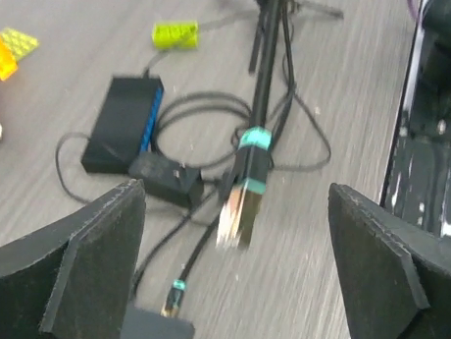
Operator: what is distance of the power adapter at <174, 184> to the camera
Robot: 0.433 m
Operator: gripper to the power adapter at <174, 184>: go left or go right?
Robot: left
